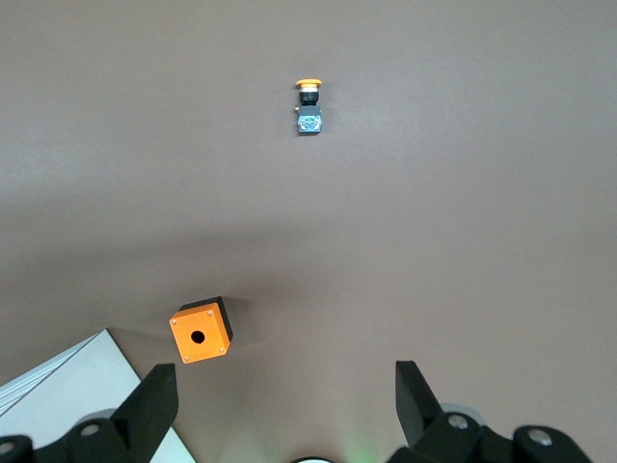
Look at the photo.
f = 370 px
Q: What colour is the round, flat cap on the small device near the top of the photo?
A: Yellow
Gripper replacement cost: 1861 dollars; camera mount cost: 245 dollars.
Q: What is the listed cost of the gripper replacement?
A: The gripper replacement costs 1861 dollars.
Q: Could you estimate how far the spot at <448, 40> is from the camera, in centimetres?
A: 55.6 cm from the camera.
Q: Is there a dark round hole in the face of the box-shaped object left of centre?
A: Yes, there is
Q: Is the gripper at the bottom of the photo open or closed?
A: The gripper is open.
